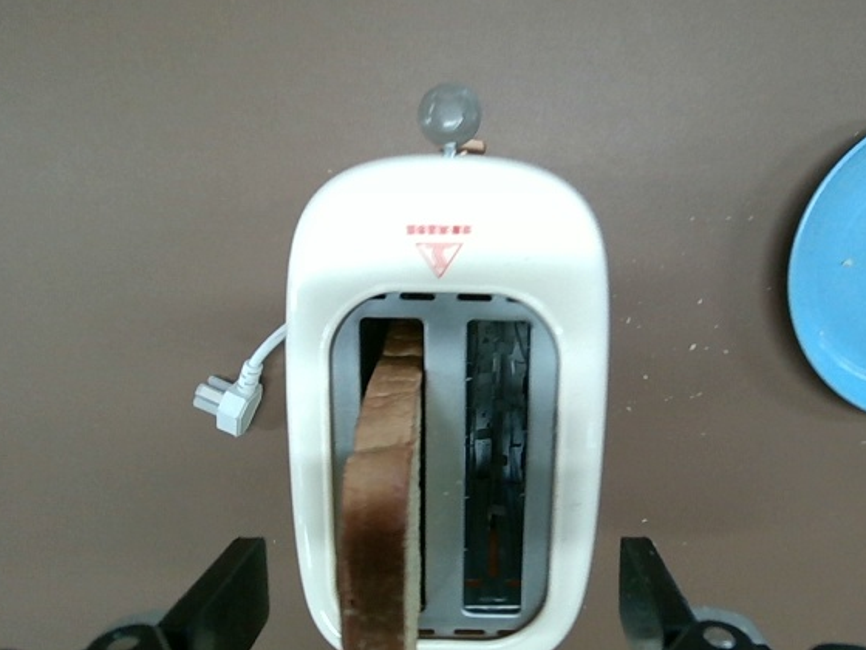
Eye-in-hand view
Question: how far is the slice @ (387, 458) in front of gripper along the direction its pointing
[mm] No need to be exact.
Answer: ~18 mm

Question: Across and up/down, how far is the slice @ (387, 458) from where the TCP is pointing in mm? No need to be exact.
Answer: left by 19 mm and up by 20 mm

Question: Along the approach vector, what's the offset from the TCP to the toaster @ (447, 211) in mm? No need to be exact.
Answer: ~62 mm

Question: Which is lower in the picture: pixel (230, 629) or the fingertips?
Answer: pixel (230, 629)

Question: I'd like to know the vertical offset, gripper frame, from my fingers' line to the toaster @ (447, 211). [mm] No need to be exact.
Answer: up by 98 mm

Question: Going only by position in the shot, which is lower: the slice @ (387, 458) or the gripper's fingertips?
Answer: the gripper's fingertips

